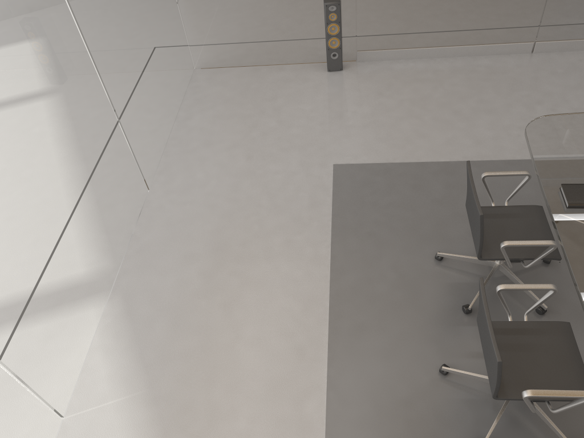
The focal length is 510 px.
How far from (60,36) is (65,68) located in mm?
178

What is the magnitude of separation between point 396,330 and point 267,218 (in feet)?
4.26

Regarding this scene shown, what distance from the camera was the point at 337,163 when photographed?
4.17 meters

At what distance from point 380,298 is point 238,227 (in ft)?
3.93

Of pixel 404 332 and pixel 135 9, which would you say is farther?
pixel 135 9

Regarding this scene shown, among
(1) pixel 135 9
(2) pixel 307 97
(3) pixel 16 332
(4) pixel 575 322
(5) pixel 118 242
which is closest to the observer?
(3) pixel 16 332

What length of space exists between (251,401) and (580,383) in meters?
1.68

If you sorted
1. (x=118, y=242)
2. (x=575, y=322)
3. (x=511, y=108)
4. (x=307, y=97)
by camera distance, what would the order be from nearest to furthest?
1. (x=575, y=322)
2. (x=118, y=242)
3. (x=511, y=108)
4. (x=307, y=97)

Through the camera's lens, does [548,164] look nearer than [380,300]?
Yes

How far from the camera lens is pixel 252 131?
458 cm

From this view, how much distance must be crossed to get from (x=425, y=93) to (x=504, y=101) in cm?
69

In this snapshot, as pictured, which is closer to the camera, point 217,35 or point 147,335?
point 147,335

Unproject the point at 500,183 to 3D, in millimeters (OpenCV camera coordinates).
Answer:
(1579, -270, 3831)

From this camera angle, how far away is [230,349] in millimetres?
3118

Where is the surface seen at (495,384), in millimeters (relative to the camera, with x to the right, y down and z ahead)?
(900, 733, 2238)

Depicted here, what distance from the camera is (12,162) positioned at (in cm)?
251

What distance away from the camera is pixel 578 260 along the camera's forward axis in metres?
2.45

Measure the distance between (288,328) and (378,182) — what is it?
1.44 m

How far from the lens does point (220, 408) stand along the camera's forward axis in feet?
9.43

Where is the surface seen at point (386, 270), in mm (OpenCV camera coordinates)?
(637, 346, 3392)

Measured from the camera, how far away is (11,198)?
2502mm

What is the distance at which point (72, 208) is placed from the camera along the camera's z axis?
3.04 meters

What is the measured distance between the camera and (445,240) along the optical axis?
11.5ft
